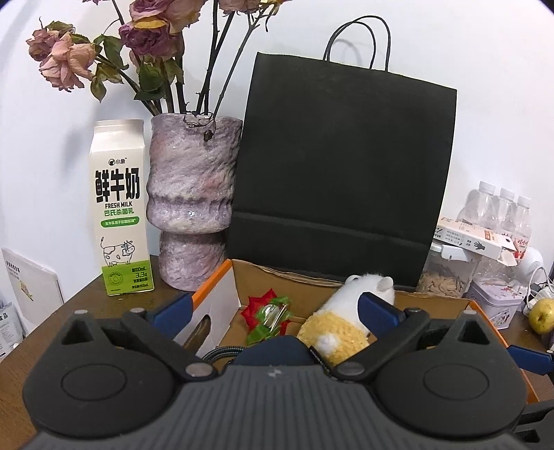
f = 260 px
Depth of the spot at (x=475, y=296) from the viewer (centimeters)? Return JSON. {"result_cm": 32.2}
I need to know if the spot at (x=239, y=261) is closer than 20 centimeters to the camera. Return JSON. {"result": false}
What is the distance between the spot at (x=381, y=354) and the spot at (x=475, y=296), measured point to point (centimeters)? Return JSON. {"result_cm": 40.1}
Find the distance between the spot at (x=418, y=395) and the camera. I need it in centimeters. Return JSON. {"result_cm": 4.4}
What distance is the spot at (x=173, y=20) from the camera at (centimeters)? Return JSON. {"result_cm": 17.0}
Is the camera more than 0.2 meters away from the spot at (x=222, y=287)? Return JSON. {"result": true}
